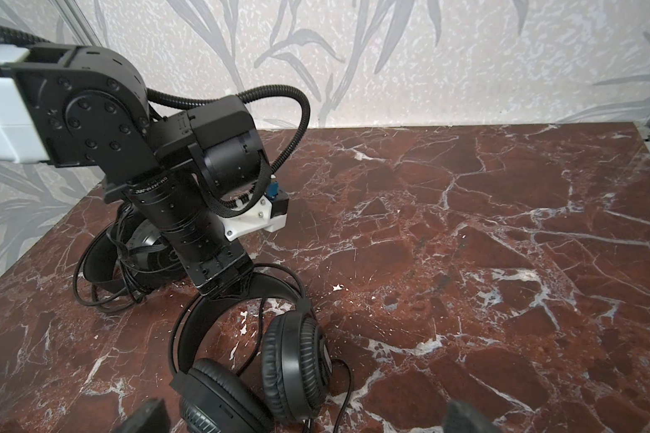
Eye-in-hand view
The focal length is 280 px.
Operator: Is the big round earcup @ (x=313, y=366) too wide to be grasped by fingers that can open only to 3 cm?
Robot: Yes
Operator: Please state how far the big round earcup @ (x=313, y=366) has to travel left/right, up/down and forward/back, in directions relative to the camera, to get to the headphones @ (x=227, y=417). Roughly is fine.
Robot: Left 7 cm, down 4 cm, back 0 cm
